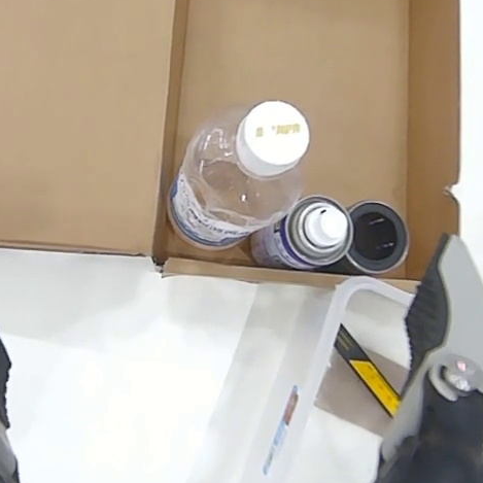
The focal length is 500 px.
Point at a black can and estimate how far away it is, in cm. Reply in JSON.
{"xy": [377, 234], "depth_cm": 34.1}
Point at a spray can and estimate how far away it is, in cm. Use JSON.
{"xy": [312, 222], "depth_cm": 29.3}
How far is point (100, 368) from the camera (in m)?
0.366
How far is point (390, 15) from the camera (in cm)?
44.0
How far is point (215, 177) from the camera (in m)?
0.253
